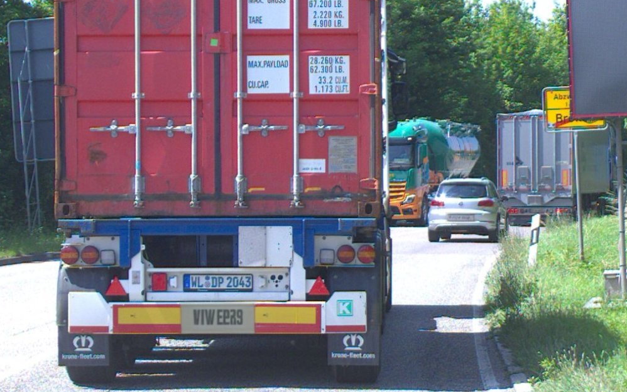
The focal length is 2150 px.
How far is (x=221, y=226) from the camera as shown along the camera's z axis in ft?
69.2

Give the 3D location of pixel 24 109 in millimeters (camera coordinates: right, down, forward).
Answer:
(-7533, -2235, 56081)

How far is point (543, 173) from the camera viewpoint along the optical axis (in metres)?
72.3

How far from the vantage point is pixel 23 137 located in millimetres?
55933

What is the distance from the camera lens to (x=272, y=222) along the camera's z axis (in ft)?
70.1

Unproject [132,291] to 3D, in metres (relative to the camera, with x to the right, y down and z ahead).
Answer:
(-1.31, 0.68, 15.58)

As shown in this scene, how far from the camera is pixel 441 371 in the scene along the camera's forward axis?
17.7m

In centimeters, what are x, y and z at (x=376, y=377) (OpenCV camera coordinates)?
(45, 129, 1546)

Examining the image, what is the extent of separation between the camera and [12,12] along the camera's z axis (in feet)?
188

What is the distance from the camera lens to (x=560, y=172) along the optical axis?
2836 inches

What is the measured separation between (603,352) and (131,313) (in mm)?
3882

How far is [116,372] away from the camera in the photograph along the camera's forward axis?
51.2 feet

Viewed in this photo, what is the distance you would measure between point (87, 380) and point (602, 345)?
4.32 m

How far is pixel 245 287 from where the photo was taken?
15.6m
